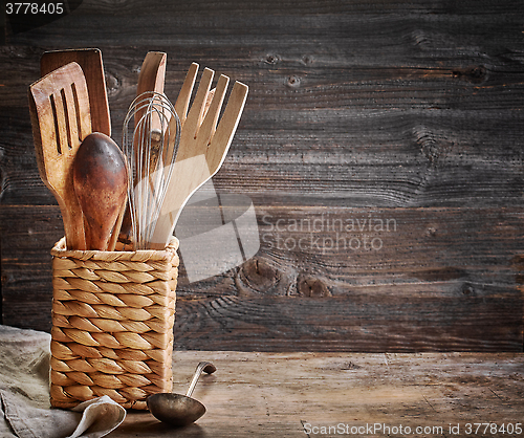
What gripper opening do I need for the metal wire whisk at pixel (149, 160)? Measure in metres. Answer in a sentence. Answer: The width across the metal wire whisk at pixel (149, 160) works out to 0.05 metres.
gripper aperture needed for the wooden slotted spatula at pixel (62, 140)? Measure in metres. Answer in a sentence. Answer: The wooden slotted spatula at pixel (62, 140) measures 0.05 metres across.
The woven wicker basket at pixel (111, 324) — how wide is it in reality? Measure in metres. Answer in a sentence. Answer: For the woven wicker basket at pixel (111, 324), the width is 0.12 metres.
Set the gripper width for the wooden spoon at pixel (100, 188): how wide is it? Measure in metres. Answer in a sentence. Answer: The real width of the wooden spoon at pixel (100, 188) is roughly 0.05 metres.
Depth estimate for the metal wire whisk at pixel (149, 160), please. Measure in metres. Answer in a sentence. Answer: The image puts the metal wire whisk at pixel (149, 160) at a depth of 0.74 metres.
